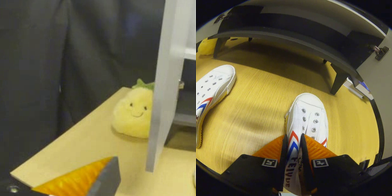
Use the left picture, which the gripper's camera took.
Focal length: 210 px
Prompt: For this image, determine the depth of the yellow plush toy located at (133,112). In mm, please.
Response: 630

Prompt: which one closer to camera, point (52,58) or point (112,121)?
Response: point (112,121)

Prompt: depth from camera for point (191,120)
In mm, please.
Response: 516

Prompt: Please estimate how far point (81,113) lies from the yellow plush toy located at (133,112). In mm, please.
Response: 653

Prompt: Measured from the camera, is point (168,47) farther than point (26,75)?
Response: no

